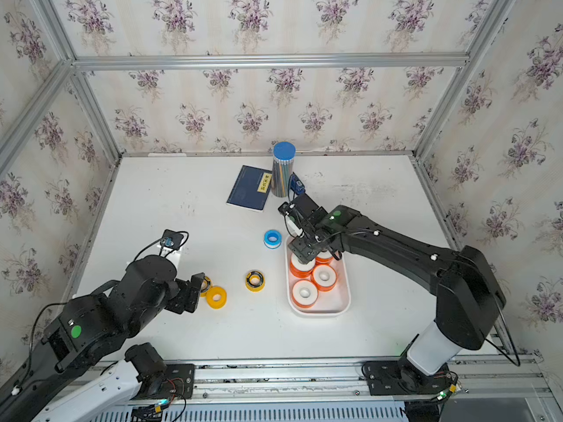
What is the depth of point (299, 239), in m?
0.784
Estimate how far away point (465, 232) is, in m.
1.034
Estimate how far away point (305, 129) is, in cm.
120.4
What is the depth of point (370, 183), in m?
1.145
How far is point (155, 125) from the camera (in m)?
1.177
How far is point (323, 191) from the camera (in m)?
1.126
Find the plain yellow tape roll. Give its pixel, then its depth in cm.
(216, 297), 88.3 cm
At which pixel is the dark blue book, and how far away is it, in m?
(250, 191), 1.107 m
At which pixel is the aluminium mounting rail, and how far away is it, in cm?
(479, 379), 78.4 cm
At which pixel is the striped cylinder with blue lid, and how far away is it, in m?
(284, 152), 0.973 m
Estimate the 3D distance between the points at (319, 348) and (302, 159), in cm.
68.3
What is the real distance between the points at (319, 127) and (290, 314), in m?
0.677
